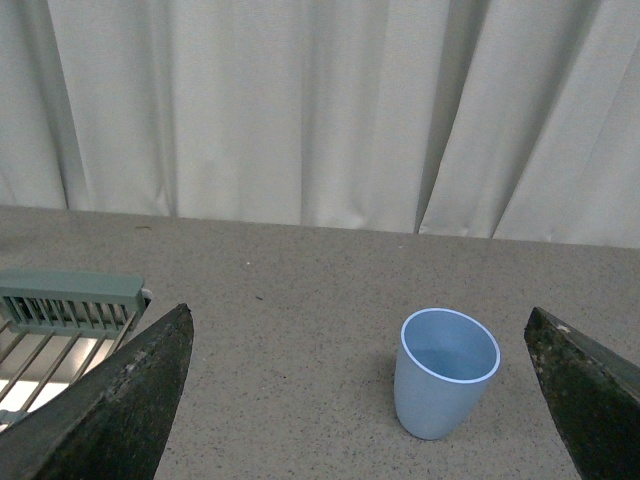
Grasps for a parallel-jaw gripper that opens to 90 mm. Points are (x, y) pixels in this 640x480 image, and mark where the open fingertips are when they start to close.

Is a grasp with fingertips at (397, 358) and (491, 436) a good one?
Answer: No

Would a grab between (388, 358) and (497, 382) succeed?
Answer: Yes

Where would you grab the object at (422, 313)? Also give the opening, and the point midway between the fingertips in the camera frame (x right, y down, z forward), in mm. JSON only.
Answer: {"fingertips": [[392, 342], [497, 386]], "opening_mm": 90, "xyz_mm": [104, 99, 336]}

